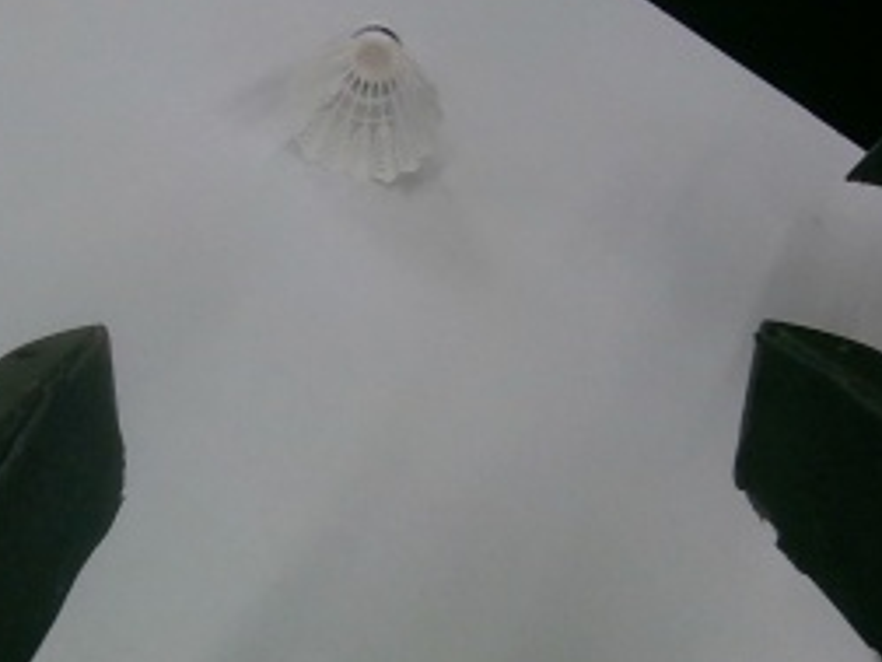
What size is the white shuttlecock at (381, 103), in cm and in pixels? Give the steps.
Actual size ≈ 6.2 cm
Endpoints: (308, 155), (422, 74)
Apparent size = √((422 - 308)² + (155 - 74)²) = 140 px
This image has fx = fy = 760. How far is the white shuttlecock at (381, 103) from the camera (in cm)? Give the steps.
Depth = focal length · actual size / apparent size = 760 · 6.2 / 140 = 33.7 cm
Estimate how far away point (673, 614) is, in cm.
26.8
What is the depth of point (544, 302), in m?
0.321
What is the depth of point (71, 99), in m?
0.306
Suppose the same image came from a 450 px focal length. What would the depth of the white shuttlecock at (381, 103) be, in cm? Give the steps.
Depth = focal length · actual size / apparent size = 450 · 6.2 / 140 = 19.9 cm
